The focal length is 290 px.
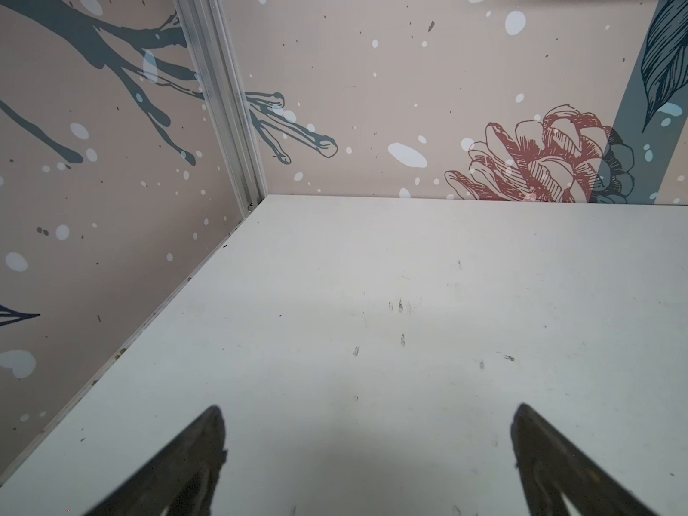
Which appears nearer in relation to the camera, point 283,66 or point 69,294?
point 69,294

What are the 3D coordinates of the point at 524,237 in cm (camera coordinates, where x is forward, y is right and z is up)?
(33.7, 22.2, 2.4)

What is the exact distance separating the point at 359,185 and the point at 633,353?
1.287 ft

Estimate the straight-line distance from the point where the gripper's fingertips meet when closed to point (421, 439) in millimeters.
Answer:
118

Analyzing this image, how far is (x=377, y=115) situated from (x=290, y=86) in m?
0.135

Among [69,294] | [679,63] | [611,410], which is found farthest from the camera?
[679,63]

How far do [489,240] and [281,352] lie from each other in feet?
0.865

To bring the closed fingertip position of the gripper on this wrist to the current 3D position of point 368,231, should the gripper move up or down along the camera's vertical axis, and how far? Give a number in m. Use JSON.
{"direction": "up", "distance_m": 0.082}

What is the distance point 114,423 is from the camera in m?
0.220

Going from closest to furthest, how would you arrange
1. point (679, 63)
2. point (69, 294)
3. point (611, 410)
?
point (611, 410)
point (69, 294)
point (679, 63)

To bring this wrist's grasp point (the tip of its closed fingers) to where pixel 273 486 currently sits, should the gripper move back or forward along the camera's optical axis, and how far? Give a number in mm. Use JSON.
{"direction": "forward", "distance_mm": 83}

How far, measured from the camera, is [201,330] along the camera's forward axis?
280mm

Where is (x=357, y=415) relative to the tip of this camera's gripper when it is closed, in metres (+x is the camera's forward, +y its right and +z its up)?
(0.108, 0.004, -0.053)

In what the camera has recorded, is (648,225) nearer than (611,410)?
No

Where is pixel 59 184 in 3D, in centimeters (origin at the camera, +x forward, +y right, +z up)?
(27.6, -25.1, 6.2)

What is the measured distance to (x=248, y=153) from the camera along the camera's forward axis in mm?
492

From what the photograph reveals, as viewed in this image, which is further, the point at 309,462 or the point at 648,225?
the point at 648,225

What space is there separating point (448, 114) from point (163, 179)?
1.282 ft

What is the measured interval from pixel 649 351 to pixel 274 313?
31.4 centimetres

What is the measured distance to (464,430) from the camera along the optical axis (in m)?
0.186

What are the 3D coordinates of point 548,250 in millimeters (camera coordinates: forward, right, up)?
(313, 234, 8)

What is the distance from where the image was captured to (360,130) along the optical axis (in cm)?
44.7

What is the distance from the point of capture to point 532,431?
7.9 centimetres

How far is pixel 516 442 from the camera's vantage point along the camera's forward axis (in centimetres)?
8.8

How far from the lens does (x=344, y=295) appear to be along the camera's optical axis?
29.5 cm

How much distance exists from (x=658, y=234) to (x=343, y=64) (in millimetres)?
447

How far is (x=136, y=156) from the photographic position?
34.2 centimetres
